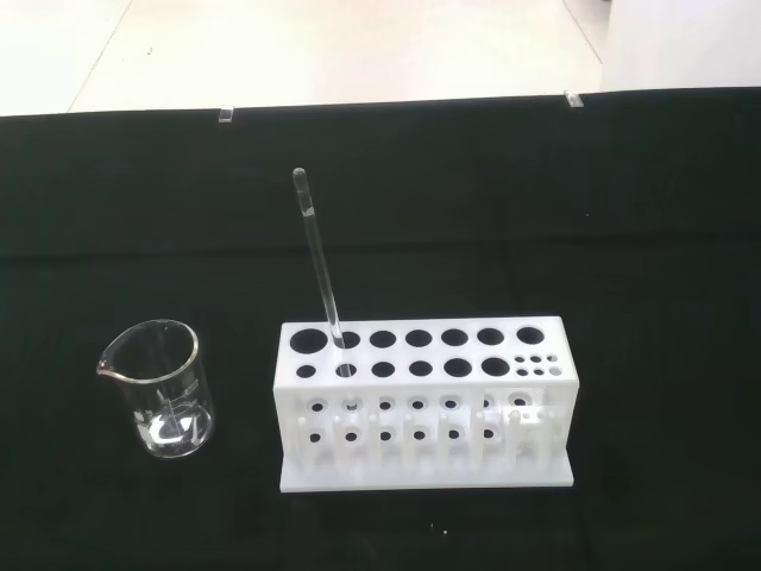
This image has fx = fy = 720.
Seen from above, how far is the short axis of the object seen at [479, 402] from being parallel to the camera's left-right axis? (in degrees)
90 degrees

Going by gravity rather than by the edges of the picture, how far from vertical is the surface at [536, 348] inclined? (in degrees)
85 degrees

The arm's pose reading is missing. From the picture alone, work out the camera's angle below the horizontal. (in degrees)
41 degrees

